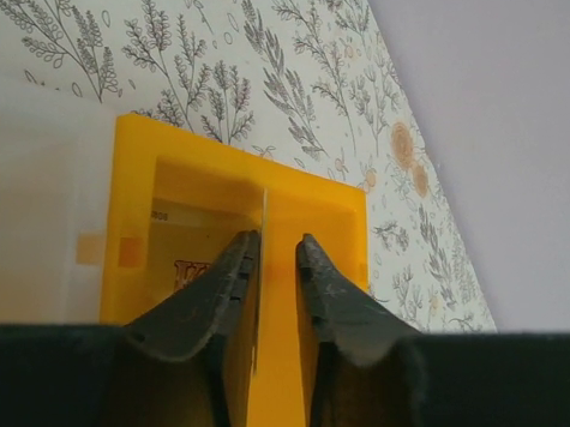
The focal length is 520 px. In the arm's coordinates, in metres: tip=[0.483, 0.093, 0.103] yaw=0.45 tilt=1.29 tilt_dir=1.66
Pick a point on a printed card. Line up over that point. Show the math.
Printed card: pixel (180, 247)
Where the gripper would land: (163, 254)
Error right in the picture ~ 0.007 m
Error up in the picture ~ 0.003 m
Picture right, in the arm's axes = (cos(yaw), sin(yaw)) = (cos(0.45), sin(0.45)) = (0.900, 0.435)
Picture up, in the arm's axes = (-sin(yaw), cos(yaw)) = (-0.435, 0.900)
Move = error right * picture right + error up * picture up = 0.007 * (0.900, 0.435) + 0.003 * (-0.435, 0.900) = (0.005, 0.006) m
Goal = tip + move = (0.483, 0.093) + (0.005, 0.006) = (0.488, 0.099) m
Distance to move = sqrt(0.005**2 + 0.006**2) = 0.008 m
Lined up already (within 0.02 m)? 0.008 < 0.02, so yes
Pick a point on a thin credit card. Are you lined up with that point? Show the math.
Thin credit card: pixel (263, 215)
Where the gripper would land: (163, 254)
Error right in the picture ~ 0.035 m
Error up in the picture ~ 0.017 m
Picture right, in the arm's axes = (cos(yaw), sin(yaw)) = (cos(0.45), sin(0.45)) = (0.900, 0.435)
Picture up, in the arm's axes = (-sin(yaw), cos(yaw)) = (-0.435, 0.900)
Move = error right * picture right + error up * picture up = 0.035 * (0.900, 0.435) + 0.017 * (-0.435, 0.900) = (0.024, 0.031) m
Goal = tip + move = (0.483, 0.093) + (0.024, 0.031) = (0.507, 0.124) m
Distance to move = sqrt(0.024**2 + 0.031**2) = 0.039 m
Lined up (within 0.02 m)? 0.039 >= 0.02, so no
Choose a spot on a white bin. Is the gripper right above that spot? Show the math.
White bin: pixel (10, 209)
Where the gripper would land: (163, 254)
Error right in the picture ~ -0.060 m
Error up in the picture ~ 0.005 m
Picture right, in the arm's axes = (cos(yaw), sin(yaw)) = (cos(0.45), sin(0.45)) = (0.900, 0.435)
Picture up, in the arm's axes = (-sin(yaw), cos(yaw)) = (-0.435, 0.900)
Move = error right * picture right + error up * picture up = -0.060 * (0.900, 0.435) + 0.005 * (-0.435, 0.900) = (-0.056, -0.022) m
Goal = tip + move = (0.483, 0.093) + (-0.056, -0.022) = (0.427, 0.071) m
Distance to move = sqrt((-0.056)**2 + (-0.022)**2) = 0.060 m
Lined up (within 0.02 m)? 0.060 >= 0.02, so no
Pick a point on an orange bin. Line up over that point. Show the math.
Orange bin: pixel (335, 200)
Where the gripper would land: (163, 254)
Error right in the picture ~ 0.048 m
Error up in the picture ~ 0.022 m
Picture right, in the arm's axes = (cos(yaw), sin(yaw)) = (cos(0.45), sin(0.45)) = (0.900, 0.435)
Picture up, in the arm's axes = (-sin(yaw), cos(yaw)) = (-0.435, 0.900)
Move = error right * picture right + error up * picture up = 0.048 * (0.900, 0.435) + 0.022 * (-0.435, 0.900) = (0.034, 0.041) m
Goal = tip + move = (0.483, 0.093) + (0.034, 0.041) = (0.517, 0.134) m
Distance to move = sqrt(0.034**2 + 0.041**2) = 0.053 m
Lined up already (within 0.02 m)? 0.053 >= 0.02, so no
